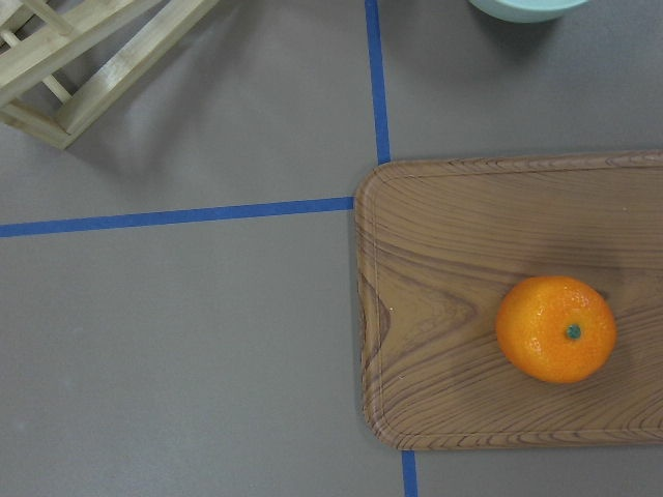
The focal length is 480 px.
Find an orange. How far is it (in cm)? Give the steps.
Position in the image: (555, 328)
Edge pixels: (556, 276), (556, 382)
Size in the image = 382 - 276 = 106 px
Actual size ≈ 6.8 cm
Depth = focal length · actual size / size in the image = 480 · 6.8 / 106 = 30.8 cm
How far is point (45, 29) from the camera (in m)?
0.30
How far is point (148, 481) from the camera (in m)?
0.37
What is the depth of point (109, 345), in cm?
37.8
